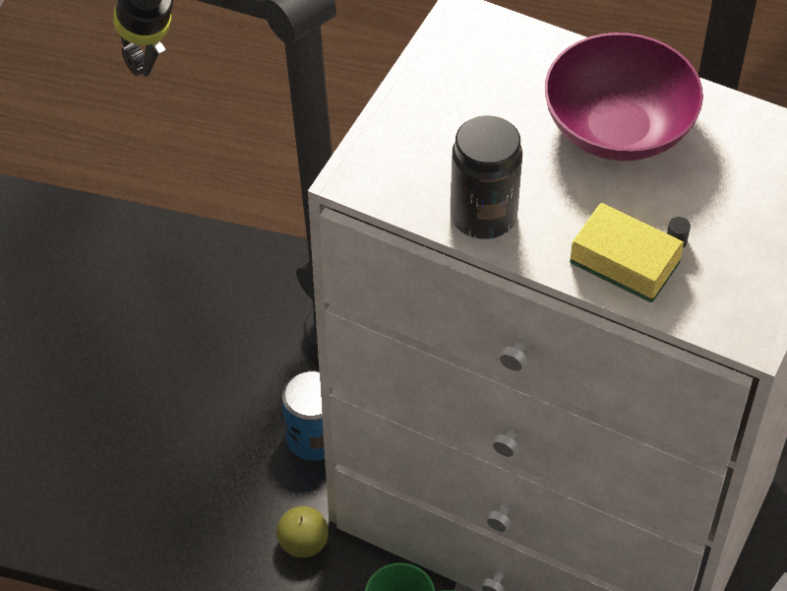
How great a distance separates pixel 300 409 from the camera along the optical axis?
2342 mm

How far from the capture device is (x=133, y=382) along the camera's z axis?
2.498m

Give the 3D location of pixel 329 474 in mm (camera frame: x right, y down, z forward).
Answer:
(-79, 220, 2274)

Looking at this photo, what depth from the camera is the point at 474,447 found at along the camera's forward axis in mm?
2033

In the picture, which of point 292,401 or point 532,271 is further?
point 292,401

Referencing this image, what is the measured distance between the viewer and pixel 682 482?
1.887 meters

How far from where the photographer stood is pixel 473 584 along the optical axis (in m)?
2.289

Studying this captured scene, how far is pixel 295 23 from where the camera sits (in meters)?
2.016

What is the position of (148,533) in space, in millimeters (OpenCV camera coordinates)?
(-314, 304, 2363)

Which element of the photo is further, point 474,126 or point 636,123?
point 636,123

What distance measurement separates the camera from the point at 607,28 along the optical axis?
3885 millimetres

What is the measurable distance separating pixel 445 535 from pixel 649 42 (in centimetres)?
67.4

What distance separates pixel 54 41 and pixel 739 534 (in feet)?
7.205

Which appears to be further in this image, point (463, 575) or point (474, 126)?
point (463, 575)

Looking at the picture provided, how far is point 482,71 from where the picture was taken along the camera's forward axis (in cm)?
192.4

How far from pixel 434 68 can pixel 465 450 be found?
43.0cm

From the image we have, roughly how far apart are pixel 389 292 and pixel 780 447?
65.5cm
